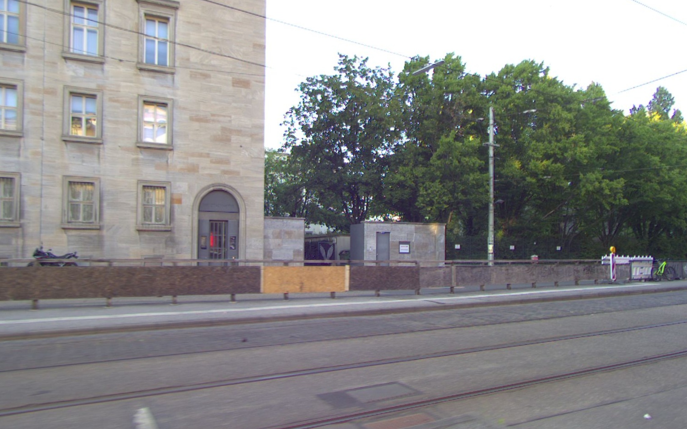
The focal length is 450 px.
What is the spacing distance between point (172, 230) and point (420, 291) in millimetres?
14484

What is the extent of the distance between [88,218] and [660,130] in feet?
130

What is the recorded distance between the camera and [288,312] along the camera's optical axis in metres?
9.27

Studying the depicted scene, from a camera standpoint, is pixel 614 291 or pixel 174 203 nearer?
pixel 614 291

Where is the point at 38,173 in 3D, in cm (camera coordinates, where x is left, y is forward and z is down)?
(1443, 2045, -187)

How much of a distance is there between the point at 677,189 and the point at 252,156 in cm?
3125

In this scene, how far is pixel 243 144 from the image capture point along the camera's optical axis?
2470cm

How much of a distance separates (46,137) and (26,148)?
100 centimetres

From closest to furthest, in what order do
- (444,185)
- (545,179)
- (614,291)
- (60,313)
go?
(60,313) < (614,291) < (444,185) < (545,179)

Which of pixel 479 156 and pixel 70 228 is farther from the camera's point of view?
pixel 479 156

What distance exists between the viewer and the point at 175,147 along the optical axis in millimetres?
23201

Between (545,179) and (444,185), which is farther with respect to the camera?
(545,179)

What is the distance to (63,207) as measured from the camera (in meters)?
20.8

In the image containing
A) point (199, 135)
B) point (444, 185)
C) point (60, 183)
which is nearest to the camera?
point (60, 183)

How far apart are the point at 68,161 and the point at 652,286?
25.8 meters

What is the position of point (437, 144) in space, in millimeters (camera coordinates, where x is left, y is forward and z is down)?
(-5896, 29268, -4251)

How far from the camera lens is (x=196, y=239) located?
2360cm

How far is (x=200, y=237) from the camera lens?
23746 millimetres

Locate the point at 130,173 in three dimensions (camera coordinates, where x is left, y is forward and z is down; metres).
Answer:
(10.81, 22.20, -2.01)

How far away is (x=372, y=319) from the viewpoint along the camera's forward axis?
896 centimetres

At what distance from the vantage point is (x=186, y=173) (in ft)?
76.6

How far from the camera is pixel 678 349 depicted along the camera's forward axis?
22.4ft

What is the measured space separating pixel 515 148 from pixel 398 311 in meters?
27.1
